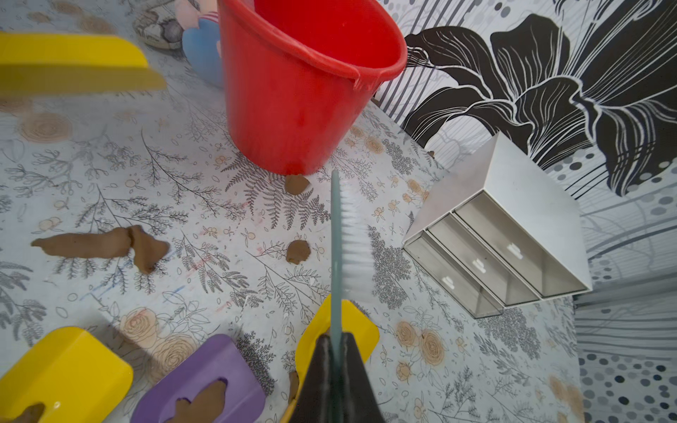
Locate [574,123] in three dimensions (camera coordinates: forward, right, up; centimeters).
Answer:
(41.4, 41.9, 14.3)

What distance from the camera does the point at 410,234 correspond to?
0.367 m

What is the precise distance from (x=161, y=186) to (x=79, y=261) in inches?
3.71

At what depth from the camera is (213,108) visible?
347 mm

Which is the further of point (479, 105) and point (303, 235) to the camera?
point (479, 105)

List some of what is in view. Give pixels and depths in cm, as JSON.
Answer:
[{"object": "white-bristled brush", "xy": [352, 238], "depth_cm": 12.2}]

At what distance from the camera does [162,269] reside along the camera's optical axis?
23.3 cm

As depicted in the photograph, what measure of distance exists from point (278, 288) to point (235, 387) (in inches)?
3.60

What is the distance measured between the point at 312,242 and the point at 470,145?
421mm

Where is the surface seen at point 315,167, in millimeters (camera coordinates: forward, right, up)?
(349, -30, 61)

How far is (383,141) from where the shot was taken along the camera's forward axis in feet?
1.584

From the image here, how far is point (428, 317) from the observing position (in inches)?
13.12

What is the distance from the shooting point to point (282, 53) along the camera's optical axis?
0.629ft

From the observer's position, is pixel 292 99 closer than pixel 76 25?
Yes

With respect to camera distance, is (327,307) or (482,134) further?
(482,134)

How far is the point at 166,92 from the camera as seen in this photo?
327 millimetres

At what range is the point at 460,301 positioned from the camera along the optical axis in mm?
360

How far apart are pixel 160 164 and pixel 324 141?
19.5cm
